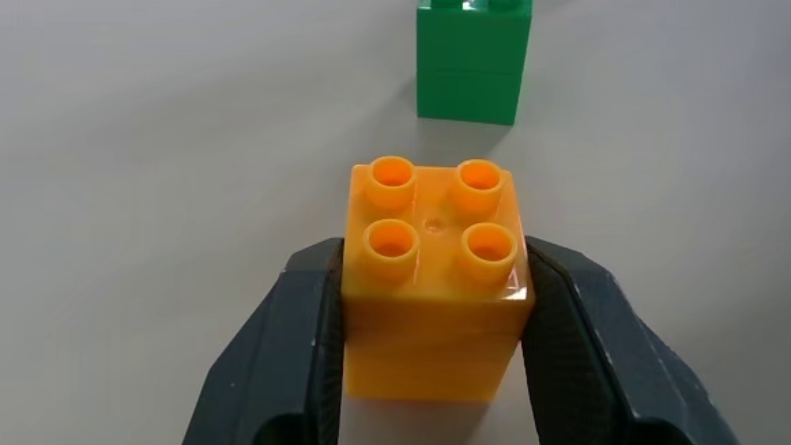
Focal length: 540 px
Q: What's the minimum gripper opening that fits around the orange-yellow cube, in centimetres?
A: Best guess: 3.0 centimeters.
Q: Tell me how long the orange-yellow cube is, end to end. Report lengths in centimetres.
A: I'd guess 4.4 centimeters.
Q: How far from the camera would you say the orange-yellow cube is, in centimetres?
A: Its depth is about 8.4 centimeters.
